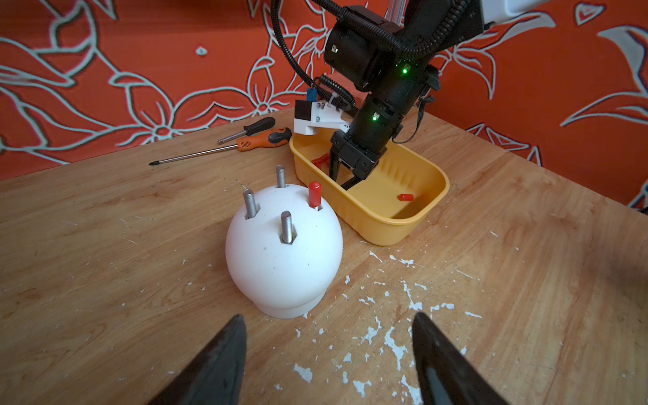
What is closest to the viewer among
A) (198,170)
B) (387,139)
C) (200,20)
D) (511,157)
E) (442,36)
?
(442,36)

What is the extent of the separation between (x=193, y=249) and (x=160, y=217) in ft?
0.263

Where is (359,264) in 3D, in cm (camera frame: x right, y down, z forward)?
(4.2, 8.4, 30.0)

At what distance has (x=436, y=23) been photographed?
218mm

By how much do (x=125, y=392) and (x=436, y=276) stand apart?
33.6 centimetres

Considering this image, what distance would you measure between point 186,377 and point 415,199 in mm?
380

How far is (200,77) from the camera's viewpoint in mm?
476

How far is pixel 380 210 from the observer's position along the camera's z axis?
1.213 feet

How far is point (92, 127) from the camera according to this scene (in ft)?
1.330

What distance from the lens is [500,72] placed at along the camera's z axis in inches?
22.82

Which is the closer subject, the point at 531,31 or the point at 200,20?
the point at 200,20

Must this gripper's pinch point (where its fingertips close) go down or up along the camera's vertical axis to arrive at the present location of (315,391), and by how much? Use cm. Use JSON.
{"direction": "down", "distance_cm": 11.5}

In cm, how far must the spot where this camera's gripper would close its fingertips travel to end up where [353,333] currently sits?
17.2

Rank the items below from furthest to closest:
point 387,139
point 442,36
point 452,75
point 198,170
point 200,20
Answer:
point 452,75 → point 200,20 → point 198,170 → point 387,139 → point 442,36

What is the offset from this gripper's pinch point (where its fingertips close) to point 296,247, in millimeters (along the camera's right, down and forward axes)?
(-26, -11, 91)

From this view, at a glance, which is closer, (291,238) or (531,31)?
(291,238)

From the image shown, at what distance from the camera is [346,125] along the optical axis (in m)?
0.315

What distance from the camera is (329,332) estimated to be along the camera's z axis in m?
0.240

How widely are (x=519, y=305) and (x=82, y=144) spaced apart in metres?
0.721

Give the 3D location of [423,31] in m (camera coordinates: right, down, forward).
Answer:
(0.095, -0.153, 0.226)

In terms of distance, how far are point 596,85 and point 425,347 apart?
701 mm

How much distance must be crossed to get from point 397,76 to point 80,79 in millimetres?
497

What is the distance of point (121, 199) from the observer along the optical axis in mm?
343

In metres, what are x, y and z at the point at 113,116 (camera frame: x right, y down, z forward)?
(-0.396, -0.136, 0.417)

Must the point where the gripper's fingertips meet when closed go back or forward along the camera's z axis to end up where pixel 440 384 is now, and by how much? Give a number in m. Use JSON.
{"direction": "back", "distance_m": 0.021}

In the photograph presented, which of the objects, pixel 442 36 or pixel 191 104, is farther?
pixel 191 104

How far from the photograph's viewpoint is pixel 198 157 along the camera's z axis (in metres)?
0.430
